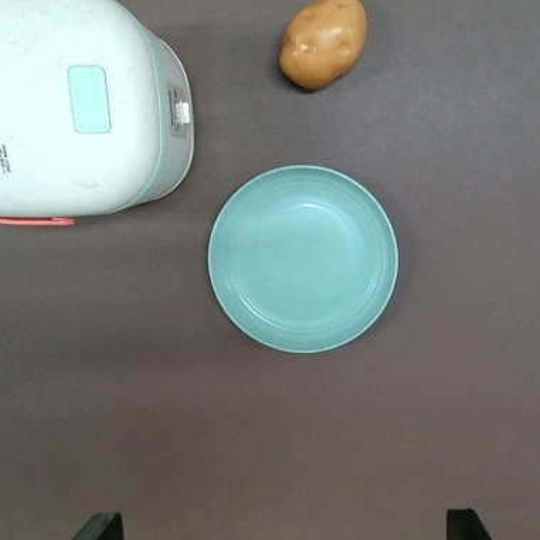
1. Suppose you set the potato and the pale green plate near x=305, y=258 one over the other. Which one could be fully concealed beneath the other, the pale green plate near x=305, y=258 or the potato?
The potato.
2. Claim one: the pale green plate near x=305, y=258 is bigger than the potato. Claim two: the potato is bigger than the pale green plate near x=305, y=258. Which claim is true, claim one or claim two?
Claim one.
